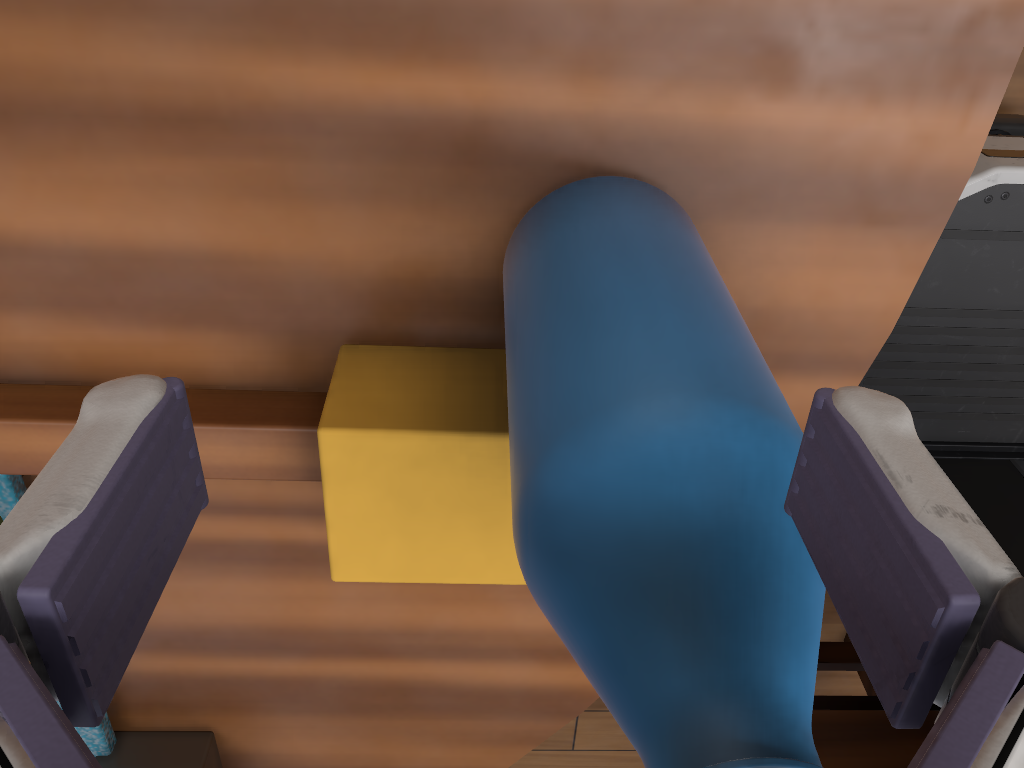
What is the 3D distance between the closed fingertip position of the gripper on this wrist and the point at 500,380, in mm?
162

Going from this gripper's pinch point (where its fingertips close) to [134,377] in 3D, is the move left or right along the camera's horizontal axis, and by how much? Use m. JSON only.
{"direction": "left", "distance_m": 0.054}

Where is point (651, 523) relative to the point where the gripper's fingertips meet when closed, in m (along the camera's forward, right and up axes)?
(0.018, 0.027, -0.016)

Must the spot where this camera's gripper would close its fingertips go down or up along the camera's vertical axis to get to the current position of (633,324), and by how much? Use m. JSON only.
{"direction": "up", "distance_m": 0.023}

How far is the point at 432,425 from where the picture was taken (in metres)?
0.274

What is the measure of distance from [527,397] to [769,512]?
0.217 ft

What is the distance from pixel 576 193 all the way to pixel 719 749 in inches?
7.18

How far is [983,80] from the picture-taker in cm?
26.7

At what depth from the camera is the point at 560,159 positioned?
0.278 m

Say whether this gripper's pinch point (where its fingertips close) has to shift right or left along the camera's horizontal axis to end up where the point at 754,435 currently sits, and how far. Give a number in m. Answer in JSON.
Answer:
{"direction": "right", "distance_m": 0.049}

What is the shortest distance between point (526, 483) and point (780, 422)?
0.178 feet

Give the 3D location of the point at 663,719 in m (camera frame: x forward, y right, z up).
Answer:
(0.138, 0.025, -0.055)

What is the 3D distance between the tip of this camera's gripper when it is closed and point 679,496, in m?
0.040

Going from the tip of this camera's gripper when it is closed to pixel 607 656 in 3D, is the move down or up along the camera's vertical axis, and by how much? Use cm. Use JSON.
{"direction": "down", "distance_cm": 4.0}

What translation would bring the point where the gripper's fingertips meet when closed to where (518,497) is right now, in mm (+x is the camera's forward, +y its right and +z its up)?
(47, 3, -15)

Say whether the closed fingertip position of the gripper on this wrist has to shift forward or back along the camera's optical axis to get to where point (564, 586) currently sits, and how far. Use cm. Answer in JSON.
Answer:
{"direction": "forward", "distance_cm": 2.8}

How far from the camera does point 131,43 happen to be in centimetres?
25.5

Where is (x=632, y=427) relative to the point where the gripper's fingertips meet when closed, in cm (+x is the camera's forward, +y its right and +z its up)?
(3.0, 2.5, 0.1)

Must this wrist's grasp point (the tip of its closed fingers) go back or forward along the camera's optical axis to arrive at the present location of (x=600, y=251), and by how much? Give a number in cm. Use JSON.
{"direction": "forward", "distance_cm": 9.4}

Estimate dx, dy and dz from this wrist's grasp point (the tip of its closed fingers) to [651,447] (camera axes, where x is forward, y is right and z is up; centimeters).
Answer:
(2.6, 2.9, -0.3)
